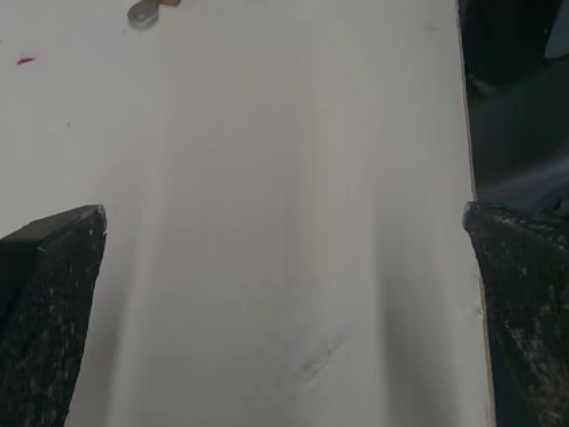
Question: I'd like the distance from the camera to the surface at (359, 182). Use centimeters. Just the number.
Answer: 17.0

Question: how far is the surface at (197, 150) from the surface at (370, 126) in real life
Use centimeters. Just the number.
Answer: 5.9

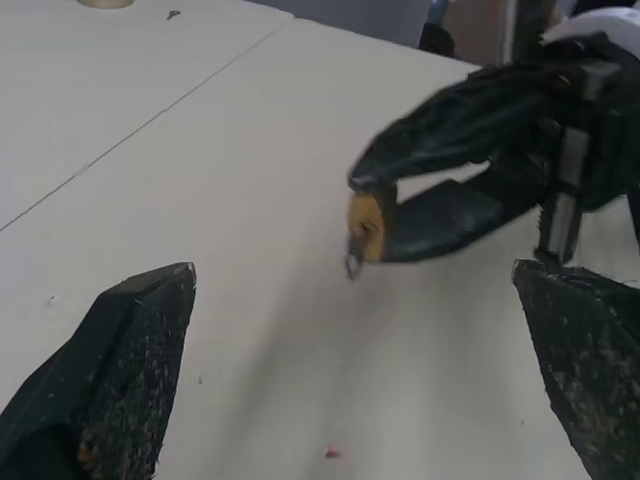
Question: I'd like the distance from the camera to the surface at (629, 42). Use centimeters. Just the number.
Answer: 15.0

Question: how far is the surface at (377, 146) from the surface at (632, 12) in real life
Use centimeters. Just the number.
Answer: 10.4

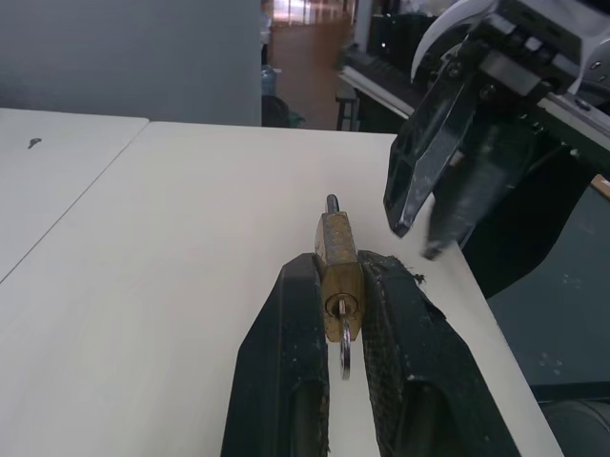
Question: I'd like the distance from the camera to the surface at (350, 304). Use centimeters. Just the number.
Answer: 8.9

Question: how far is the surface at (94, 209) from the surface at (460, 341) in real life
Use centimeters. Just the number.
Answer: 41.0

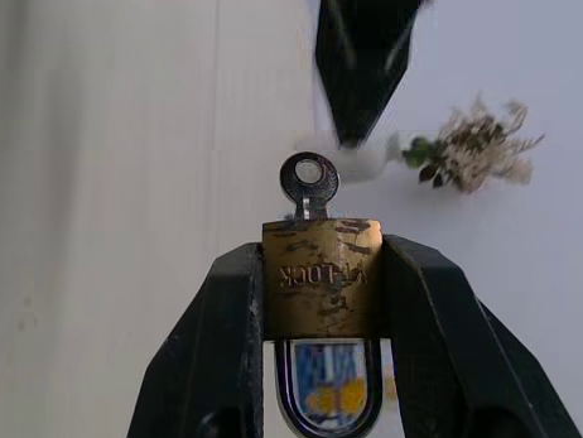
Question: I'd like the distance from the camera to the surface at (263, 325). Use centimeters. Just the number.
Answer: 9.1

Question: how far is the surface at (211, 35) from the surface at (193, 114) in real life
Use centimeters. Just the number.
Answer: 9.7

